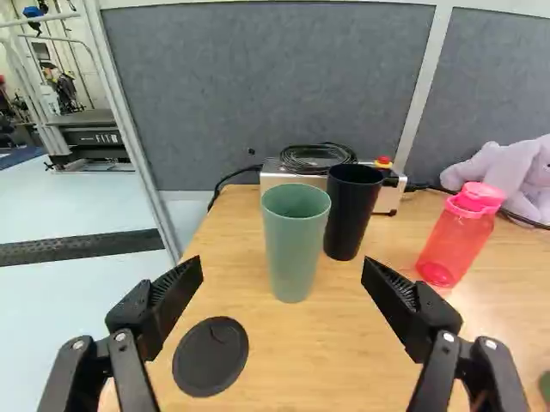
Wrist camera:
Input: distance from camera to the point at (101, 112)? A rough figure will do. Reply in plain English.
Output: The distance between the lens and the point at (101, 112) is 2688 millimeters.
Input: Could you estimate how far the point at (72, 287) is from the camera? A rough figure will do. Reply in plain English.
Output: The point at (72, 287) appears at a camera distance of 1141 millimeters.
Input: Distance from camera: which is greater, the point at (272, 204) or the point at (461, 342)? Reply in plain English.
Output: In terms of distance to the camera, between the point at (272, 204) and the point at (461, 342) the larger belongs to the point at (272, 204).
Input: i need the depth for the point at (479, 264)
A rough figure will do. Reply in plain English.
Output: Seen from the camera, the point at (479, 264) lies at a depth of 388 millimeters.
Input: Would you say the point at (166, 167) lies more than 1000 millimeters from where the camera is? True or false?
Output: false
